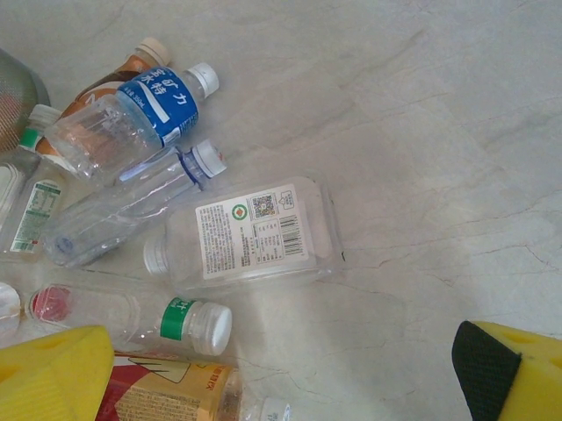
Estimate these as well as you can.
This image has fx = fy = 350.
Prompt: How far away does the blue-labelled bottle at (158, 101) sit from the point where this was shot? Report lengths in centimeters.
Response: It's about 29.8 centimeters away.

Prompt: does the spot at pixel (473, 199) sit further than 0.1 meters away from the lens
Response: Yes

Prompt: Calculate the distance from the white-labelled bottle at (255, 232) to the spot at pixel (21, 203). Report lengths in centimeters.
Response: I'd say 25.1 centimeters.

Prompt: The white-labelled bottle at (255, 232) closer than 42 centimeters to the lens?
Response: Yes

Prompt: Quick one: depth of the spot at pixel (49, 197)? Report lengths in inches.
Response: It's 14.1 inches away.

